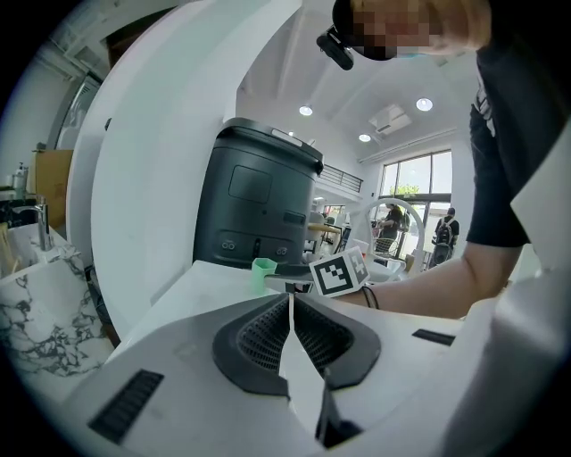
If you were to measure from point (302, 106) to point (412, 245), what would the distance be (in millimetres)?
6846

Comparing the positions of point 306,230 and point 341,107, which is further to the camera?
point 341,107

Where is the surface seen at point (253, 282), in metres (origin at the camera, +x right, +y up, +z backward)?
(-0.093, -0.151, -0.348)

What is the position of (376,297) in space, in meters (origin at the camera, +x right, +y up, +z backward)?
(0.152, -0.121, -0.193)

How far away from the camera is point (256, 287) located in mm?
346

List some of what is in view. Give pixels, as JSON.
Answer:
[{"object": "cup", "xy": [262, 274]}]

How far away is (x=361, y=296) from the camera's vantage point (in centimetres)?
19.9

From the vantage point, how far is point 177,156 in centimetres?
22.3

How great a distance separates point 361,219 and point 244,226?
0.420 metres

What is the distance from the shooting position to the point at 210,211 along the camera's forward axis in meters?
0.474

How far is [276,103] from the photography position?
4.327m

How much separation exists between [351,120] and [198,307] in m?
6.971

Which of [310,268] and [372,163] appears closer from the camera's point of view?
[310,268]

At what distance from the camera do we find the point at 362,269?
0.699 ft

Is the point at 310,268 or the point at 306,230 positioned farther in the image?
the point at 306,230

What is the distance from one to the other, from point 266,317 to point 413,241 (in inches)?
247.48

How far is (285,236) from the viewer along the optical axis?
605 millimetres

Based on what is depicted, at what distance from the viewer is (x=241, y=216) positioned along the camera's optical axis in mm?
512
